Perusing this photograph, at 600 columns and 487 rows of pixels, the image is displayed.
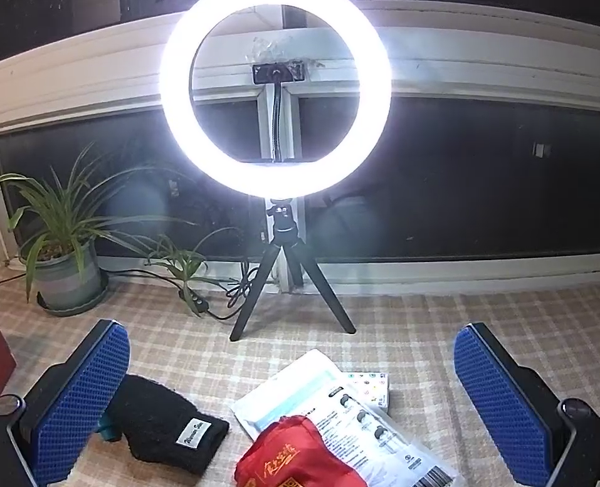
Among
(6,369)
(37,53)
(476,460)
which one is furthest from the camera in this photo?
(37,53)

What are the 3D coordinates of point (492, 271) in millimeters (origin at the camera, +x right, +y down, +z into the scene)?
(344, 56, 633)

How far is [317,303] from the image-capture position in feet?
2.021

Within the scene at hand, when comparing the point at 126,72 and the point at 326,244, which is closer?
the point at 126,72

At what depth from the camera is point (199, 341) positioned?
0.539 metres

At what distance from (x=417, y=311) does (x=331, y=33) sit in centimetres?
42.3

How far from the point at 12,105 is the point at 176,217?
1.291 feet

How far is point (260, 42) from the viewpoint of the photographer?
46.7 cm

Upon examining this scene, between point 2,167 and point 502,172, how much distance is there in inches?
39.57

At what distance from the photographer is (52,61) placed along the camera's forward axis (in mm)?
503

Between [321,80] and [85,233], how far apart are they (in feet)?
1.457

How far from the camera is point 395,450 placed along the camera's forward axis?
1.064ft

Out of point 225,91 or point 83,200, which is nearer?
point 225,91

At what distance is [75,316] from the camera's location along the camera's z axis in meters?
0.583

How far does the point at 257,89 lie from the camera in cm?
50.5

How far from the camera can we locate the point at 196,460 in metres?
0.334

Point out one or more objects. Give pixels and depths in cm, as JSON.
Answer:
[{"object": "red drawstring pouch", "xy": [298, 485], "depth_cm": 28.4}]

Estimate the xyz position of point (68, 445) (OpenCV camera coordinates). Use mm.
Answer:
(-54, 49, 71)
